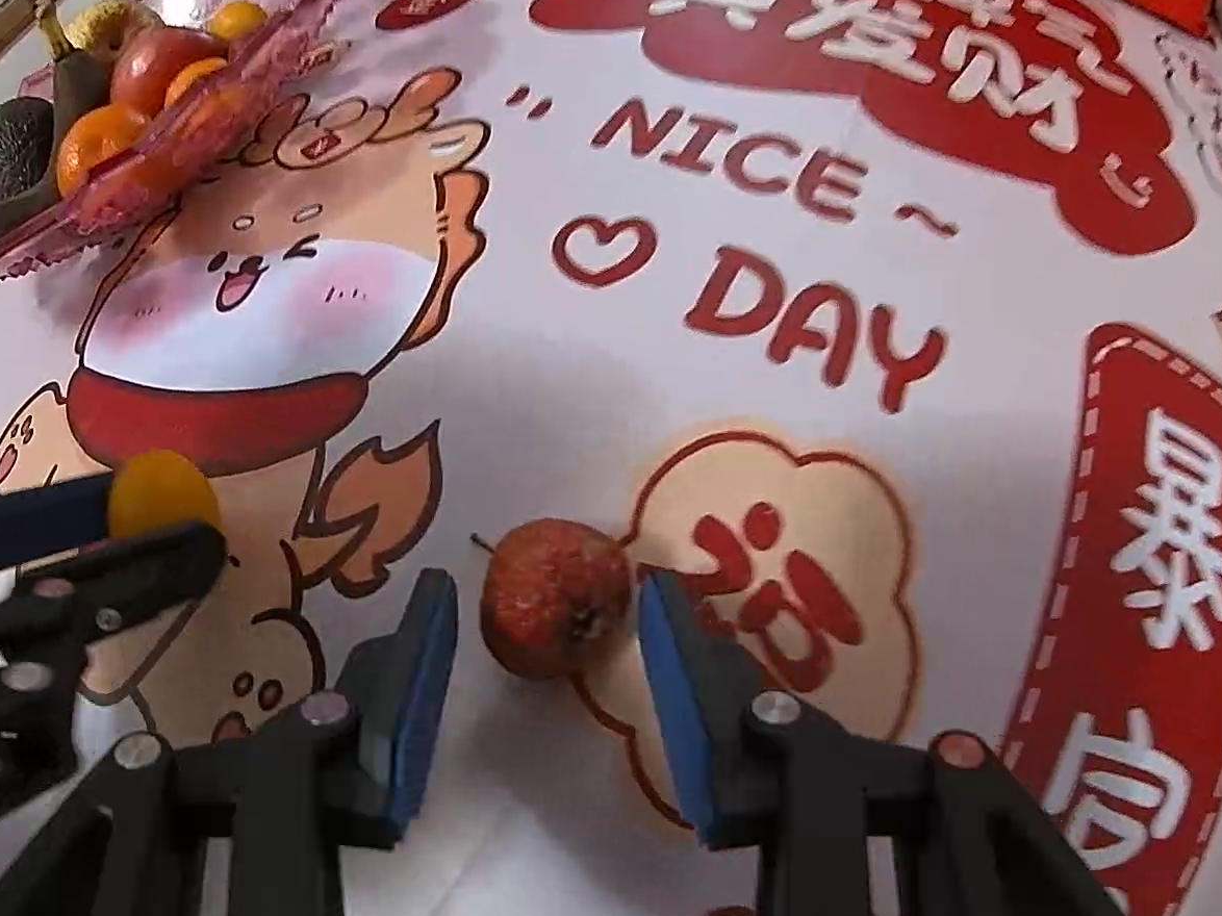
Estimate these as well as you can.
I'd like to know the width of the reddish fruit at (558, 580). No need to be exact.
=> Approximately 29 mm.
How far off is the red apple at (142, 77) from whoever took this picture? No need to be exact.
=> Approximately 215 mm.
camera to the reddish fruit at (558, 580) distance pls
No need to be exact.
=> Approximately 116 mm.
